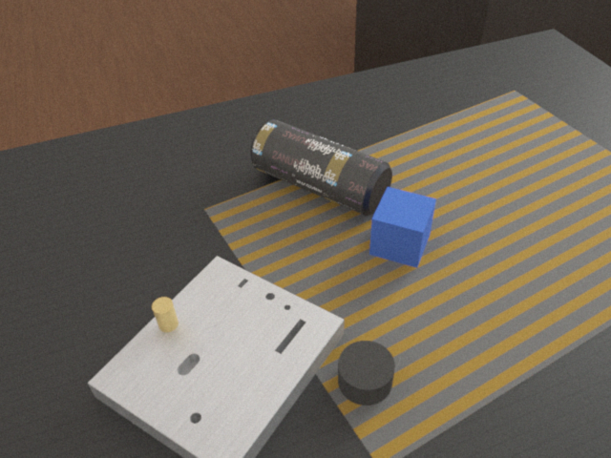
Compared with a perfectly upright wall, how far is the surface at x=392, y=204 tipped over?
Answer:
Approx. 90 degrees
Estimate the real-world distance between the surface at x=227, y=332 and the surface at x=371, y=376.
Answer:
Approx. 11 cm
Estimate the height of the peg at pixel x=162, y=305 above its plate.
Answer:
Approx. 2 cm
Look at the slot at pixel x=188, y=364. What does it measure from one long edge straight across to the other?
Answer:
Approx. 1 cm
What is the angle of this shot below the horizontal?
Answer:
Approx. 45 degrees
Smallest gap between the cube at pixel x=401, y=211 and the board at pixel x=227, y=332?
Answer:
Approx. 9 cm
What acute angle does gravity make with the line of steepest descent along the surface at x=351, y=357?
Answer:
Approx. 90 degrees
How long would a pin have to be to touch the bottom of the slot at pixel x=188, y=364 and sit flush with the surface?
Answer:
Approx. 1 cm
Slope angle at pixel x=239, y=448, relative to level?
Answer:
Approx. 0 degrees
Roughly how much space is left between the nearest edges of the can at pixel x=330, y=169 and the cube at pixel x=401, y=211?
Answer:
Approx. 1 cm
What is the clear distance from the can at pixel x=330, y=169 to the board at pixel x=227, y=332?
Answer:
Approx. 11 cm
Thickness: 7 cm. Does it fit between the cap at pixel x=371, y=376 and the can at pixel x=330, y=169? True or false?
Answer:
True
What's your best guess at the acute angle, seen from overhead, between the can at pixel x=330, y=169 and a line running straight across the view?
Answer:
Approx. 34 degrees
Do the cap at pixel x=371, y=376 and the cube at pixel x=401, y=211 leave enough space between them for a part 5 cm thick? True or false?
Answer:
True
